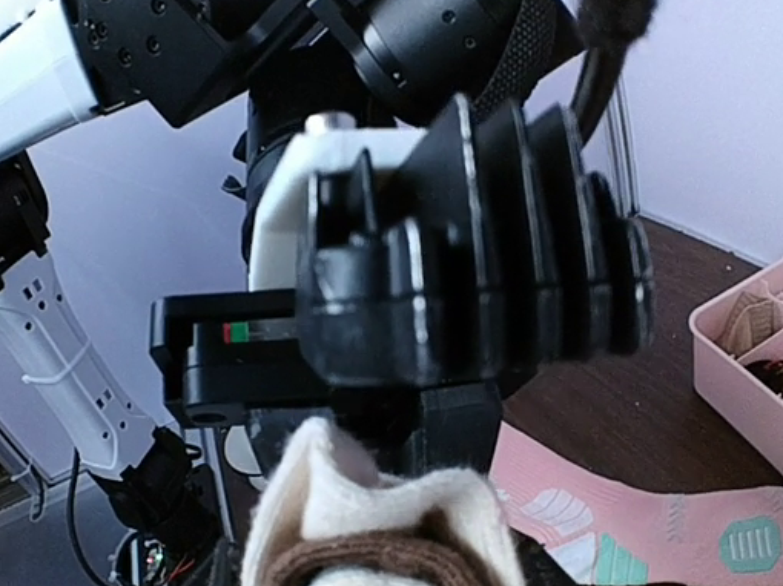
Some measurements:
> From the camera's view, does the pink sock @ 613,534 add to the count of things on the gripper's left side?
no
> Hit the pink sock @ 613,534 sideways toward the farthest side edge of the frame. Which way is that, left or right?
left
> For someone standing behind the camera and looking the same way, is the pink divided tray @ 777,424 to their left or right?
right
